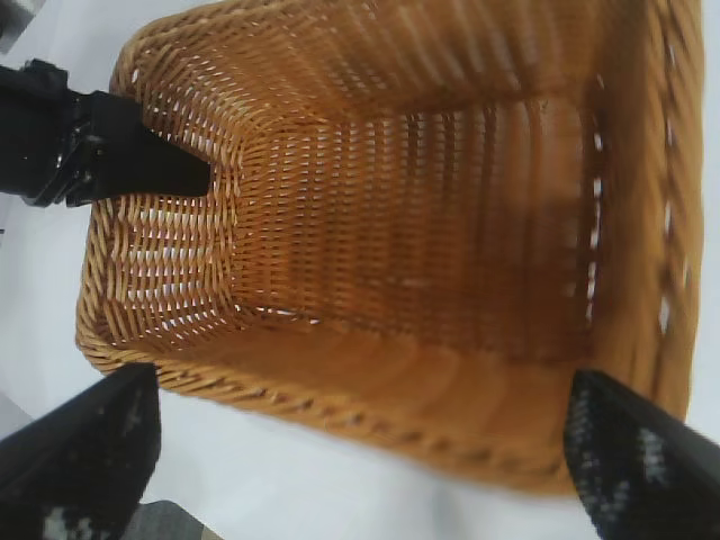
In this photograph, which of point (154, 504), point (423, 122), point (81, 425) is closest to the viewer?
point (81, 425)

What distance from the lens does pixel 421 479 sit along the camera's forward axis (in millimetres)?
352

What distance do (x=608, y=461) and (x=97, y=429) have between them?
0.088m

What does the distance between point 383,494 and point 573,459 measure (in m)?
0.272

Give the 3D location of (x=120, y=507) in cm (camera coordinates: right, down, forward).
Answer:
(-4.3, 4.6, 10.4)

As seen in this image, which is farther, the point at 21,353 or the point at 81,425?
the point at 21,353

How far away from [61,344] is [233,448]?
239 mm

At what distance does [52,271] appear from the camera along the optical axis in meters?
0.587

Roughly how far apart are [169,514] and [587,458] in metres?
0.439

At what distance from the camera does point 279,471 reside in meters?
0.412

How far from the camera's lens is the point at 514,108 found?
0.978 feet

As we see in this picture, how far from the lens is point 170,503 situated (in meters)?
0.471

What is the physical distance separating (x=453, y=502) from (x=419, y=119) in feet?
0.737

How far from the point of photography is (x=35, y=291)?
0.599 m

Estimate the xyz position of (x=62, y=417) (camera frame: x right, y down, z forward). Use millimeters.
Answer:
(-48, 26, 93)

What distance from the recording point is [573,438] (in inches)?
4.65

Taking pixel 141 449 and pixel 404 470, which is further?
pixel 404 470

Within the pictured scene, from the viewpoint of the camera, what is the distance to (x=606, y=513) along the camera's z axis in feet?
0.344

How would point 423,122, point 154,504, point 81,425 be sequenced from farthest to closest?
point 154,504
point 423,122
point 81,425

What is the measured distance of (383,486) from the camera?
0.366m

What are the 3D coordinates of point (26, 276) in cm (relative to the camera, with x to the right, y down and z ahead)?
(-35.1, 2.3, 61.1)

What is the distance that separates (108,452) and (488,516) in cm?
28.1

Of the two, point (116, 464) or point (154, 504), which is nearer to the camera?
point (116, 464)
